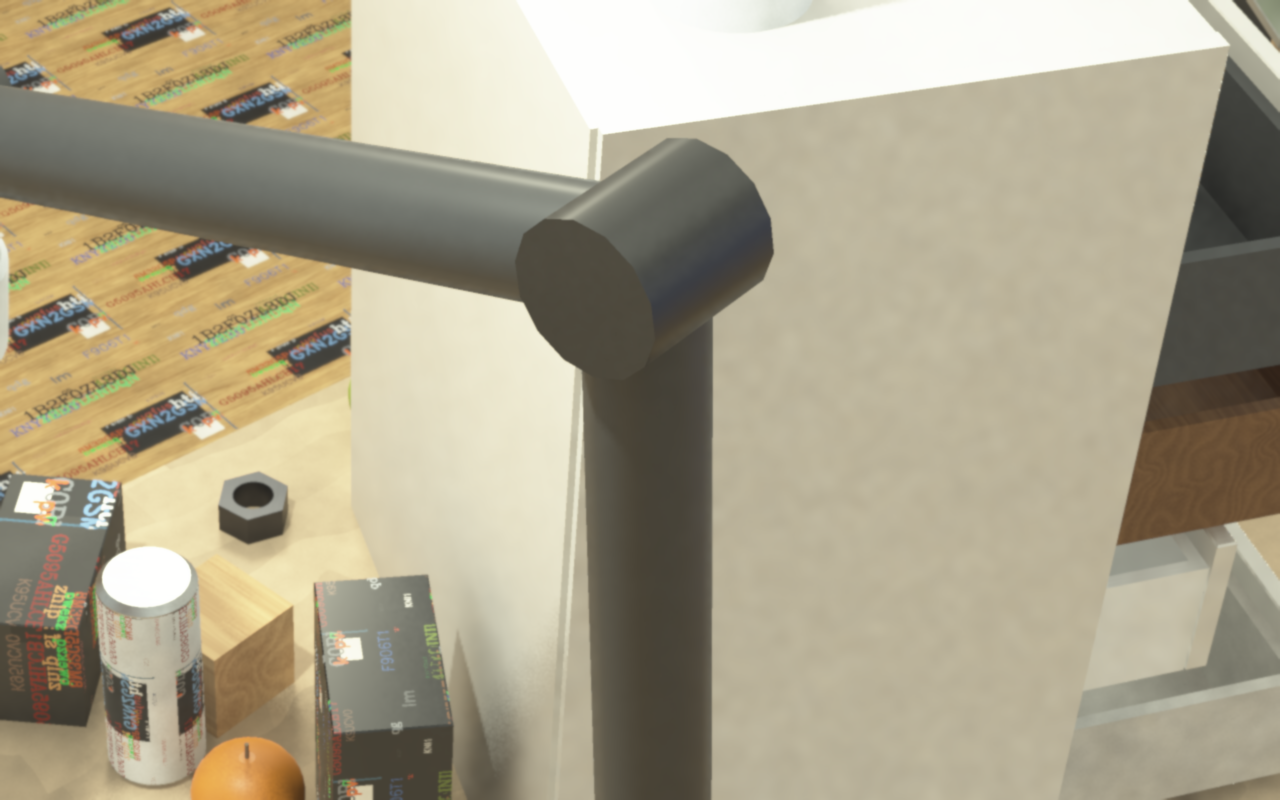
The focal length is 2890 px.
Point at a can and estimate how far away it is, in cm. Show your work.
Location: (151, 665)
Edge pixels: (102, 670), (201, 662)
Size in pixels = √((201 - 102)² + (670 - 662)²) = 99 px
Actual size ≈ 5.1 cm
Depth = focal length · actual size / size in pixels = 2890 · 5.1 / 99 = 148.9 cm
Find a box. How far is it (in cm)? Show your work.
Location: (53, 594)
Edge pixels: (62, 724), (63, 477)
Size in pixels = √((63 - 62)² + (724 - 477)²) = 247 px
Actual size ≈ 14.3 cm
Depth = focal length · actual size / size in pixels = 2890 · 14.3 / 247 = 167.3 cm
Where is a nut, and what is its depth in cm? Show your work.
Location: (253, 496)
Edge pixels: (218, 508), (287, 508)
Size in pixels = 287 - 218 = 69 px
Actual size ≈ 4.1 cm
Depth = focal length · actual size / size in pixels = 2890 · 4.1 / 69 = 171.7 cm
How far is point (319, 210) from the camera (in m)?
1.029
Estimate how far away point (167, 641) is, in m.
1.499
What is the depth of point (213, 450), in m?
1.786
